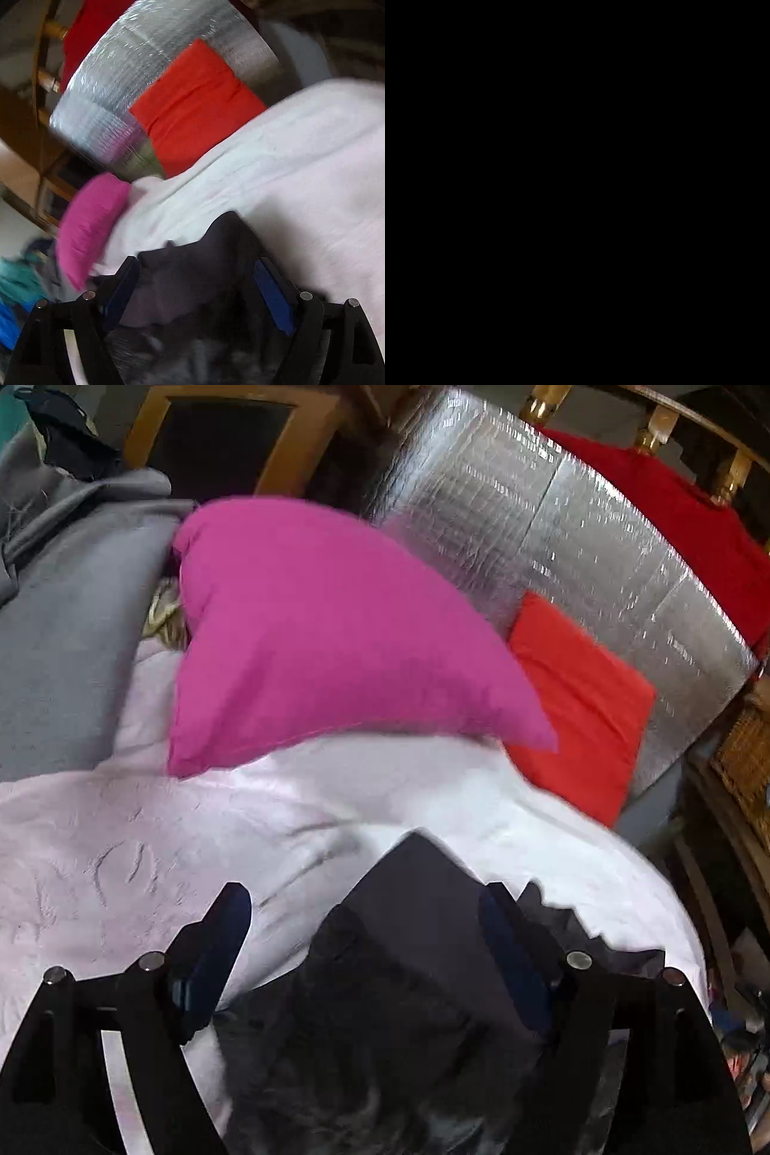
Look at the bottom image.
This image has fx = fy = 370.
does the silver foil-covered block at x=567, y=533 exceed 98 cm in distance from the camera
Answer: Nope.
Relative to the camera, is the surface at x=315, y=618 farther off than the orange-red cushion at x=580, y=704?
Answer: Nope.
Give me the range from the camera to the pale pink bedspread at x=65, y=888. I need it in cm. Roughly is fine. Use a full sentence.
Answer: From where the picture was taken, the pale pink bedspread at x=65, y=888 is about 16 cm away.
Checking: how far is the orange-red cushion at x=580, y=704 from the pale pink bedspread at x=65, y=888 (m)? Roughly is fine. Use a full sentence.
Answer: The distance separating the orange-red cushion at x=580, y=704 and the pale pink bedspread at x=65, y=888 is roughly 0.81 m.
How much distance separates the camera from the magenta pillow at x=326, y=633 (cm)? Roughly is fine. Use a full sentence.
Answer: Looking through the camera, the magenta pillow at x=326, y=633 is about 22 cm away.
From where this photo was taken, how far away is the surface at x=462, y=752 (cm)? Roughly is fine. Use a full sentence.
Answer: From the viewpoint of this photo, the surface at x=462, y=752 is 40 cm away.
